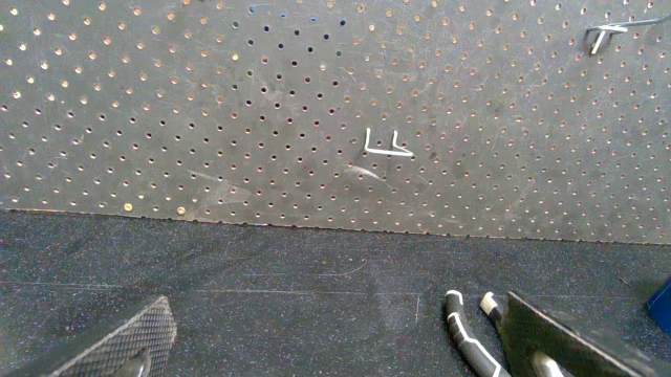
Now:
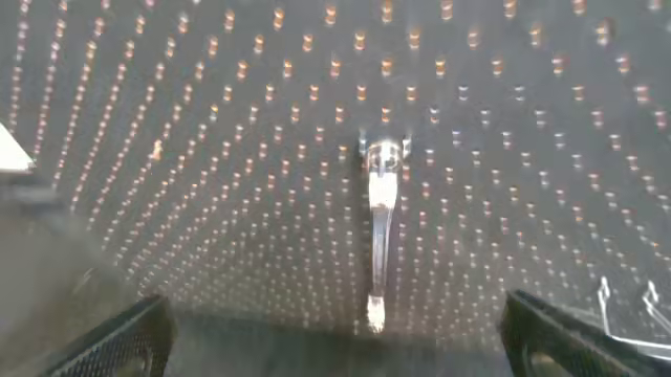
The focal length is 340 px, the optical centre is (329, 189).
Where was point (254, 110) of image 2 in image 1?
out of view
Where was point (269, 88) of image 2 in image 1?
out of view
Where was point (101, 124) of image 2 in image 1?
out of view
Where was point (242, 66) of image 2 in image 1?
out of view
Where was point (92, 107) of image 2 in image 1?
out of view
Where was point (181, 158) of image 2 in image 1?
out of view
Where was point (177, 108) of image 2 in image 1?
out of view
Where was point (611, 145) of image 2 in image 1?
out of view
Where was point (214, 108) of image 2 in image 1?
out of view
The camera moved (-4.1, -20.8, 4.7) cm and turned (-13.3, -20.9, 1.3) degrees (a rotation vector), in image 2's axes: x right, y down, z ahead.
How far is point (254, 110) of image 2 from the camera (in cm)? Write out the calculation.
In image 1: out of view, so can't triangulate
Depth by eye ≈ 19.7 cm
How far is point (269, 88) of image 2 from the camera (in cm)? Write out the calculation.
In image 1: out of view, so can't triangulate
Depth by eye ≈ 18.6 cm
